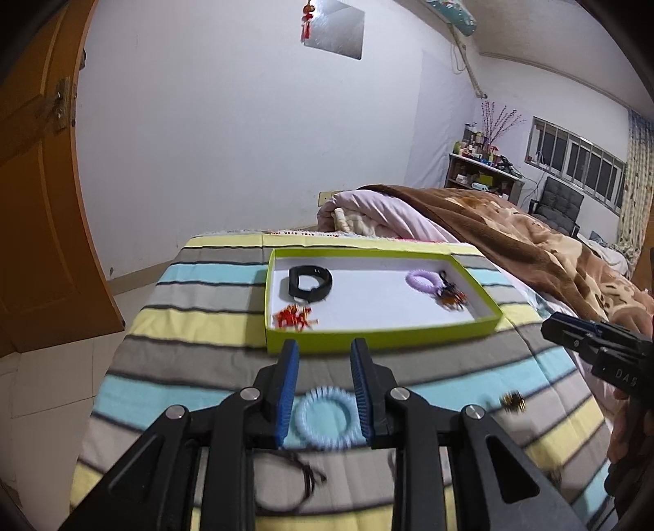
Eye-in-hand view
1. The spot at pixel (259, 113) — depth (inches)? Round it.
38 in
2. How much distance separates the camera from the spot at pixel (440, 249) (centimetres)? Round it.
45 cm
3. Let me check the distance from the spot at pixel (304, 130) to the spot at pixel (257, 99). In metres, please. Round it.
0.31 m
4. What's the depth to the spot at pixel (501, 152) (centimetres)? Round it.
181 cm
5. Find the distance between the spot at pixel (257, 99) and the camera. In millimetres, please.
926 mm
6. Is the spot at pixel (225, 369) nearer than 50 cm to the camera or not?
Yes
